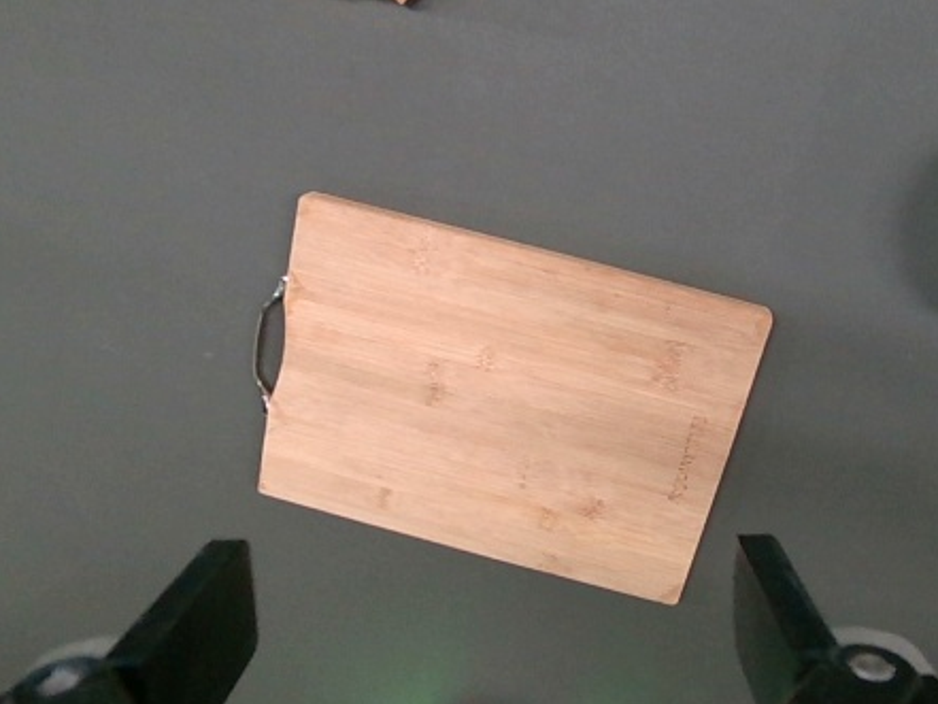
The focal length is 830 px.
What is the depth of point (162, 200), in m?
0.585
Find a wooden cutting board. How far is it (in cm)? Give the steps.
Location: (503, 398)
Opposite edges: (286, 343), (727, 458)
Size in the image = √((727 − 286)² + (458 − 343)²) = 456 px
True size ≈ 32.4 cm
Depth = focal length × true size ÷ size in the image = 830 × 32.4 ÷ 456 = 59.0 cm
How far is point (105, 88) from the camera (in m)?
0.568
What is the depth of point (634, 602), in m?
0.630
